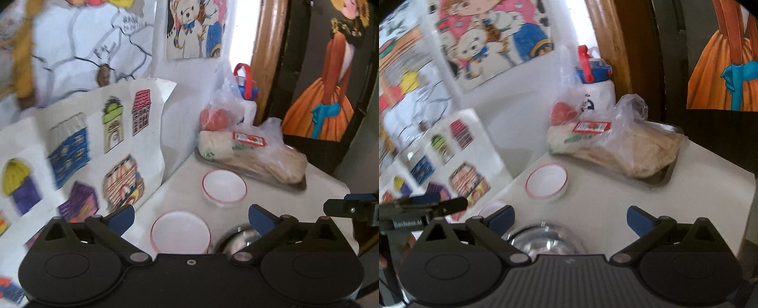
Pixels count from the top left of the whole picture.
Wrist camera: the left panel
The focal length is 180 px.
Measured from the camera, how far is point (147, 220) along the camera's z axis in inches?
11.51

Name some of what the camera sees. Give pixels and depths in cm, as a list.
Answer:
- white jug [249,111]: 44.1 cm

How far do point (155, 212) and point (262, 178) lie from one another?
10.03 inches

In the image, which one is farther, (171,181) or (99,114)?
(171,181)

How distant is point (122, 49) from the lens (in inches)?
5.92

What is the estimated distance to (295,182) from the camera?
0.37 meters

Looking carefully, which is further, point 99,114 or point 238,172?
point 238,172

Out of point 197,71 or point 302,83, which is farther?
point 302,83

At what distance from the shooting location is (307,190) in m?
0.39

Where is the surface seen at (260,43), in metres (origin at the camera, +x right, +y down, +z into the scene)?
(0.199, -0.341, 0.388)

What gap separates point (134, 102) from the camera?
0.683ft

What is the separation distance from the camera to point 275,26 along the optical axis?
335mm

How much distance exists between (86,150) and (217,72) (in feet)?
1.23

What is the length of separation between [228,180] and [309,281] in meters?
0.35

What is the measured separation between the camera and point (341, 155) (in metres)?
1.01

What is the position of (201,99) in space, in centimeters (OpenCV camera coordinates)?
(2.6, -15.1, 39.7)

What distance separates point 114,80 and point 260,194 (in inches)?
13.74

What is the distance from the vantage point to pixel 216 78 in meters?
0.41
